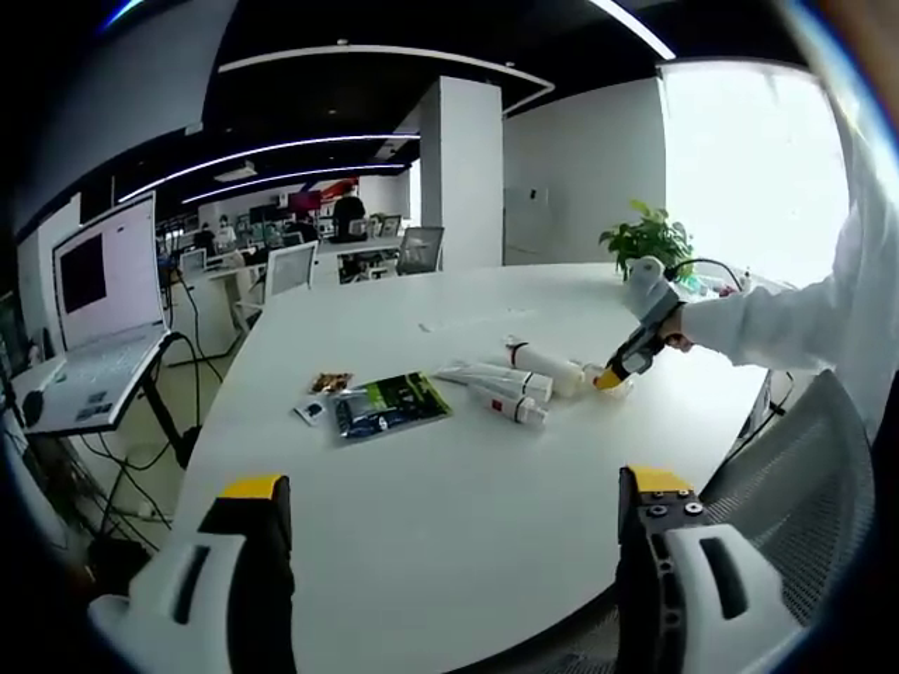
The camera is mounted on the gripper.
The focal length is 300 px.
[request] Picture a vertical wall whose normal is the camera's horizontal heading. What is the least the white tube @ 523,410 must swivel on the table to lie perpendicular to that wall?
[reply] 46°
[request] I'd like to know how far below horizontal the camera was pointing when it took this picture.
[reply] 24°
